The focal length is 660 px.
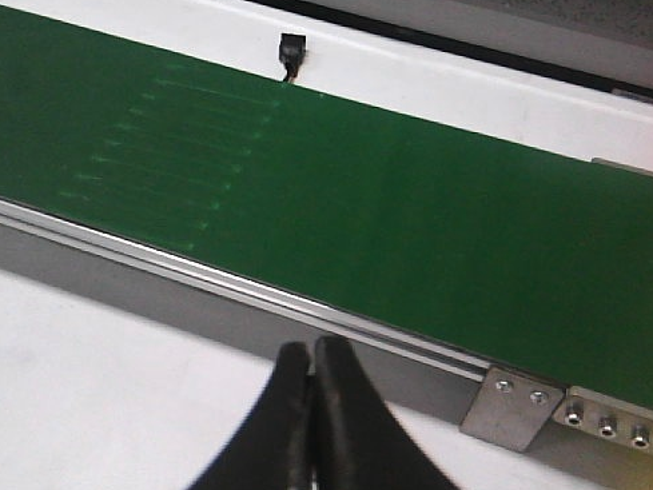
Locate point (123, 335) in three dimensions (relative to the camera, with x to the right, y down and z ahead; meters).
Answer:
(-0.114, 0.051, 0.372)

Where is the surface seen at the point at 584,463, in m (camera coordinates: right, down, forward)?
(0.131, 0.111, 0.345)

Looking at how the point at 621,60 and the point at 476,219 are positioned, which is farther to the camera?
the point at 621,60

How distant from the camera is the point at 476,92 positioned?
525 mm

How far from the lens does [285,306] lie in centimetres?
31.9

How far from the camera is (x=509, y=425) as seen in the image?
1.078 feet

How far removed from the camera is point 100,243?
13.05 inches

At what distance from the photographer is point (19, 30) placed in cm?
42.6

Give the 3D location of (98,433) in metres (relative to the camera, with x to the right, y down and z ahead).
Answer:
(-0.116, 0.095, 0.338)

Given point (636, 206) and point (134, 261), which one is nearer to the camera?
point (134, 261)

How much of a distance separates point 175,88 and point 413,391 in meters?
0.227

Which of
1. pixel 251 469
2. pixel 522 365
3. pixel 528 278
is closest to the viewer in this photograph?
pixel 251 469

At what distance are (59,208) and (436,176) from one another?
0.202 m

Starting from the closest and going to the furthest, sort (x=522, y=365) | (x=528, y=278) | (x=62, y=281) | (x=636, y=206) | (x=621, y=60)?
(x=522, y=365) → (x=528, y=278) → (x=636, y=206) → (x=62, y=281) → (x=621, y=60)

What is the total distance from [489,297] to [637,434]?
8.4 cm

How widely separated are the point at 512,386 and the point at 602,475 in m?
0.086

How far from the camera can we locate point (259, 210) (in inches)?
13.52

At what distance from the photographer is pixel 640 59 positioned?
510 mm

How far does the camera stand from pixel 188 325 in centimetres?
37.4

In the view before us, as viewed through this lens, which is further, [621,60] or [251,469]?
[621,60]

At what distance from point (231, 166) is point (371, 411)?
0.942 feet

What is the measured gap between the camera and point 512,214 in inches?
13.95

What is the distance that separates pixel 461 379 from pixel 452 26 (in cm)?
32.7
